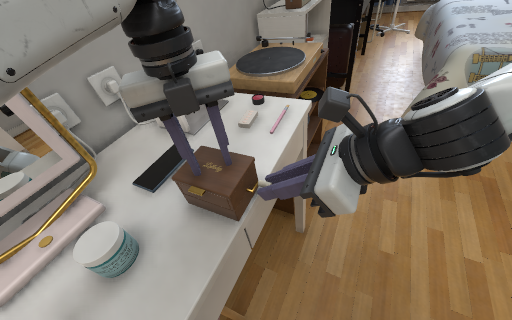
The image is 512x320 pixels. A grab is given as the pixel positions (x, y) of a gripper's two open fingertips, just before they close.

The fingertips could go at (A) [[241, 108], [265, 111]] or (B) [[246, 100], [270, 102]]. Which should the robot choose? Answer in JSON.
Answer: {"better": "B", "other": "misses"}

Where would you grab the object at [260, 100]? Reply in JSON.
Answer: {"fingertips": [[249, 102], [267, 99]]}

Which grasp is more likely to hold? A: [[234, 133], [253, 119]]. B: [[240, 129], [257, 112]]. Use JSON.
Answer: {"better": "B", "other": "finger_hits_object"}

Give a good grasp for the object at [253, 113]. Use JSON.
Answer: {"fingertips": [[235, 123], [263, 113]]}

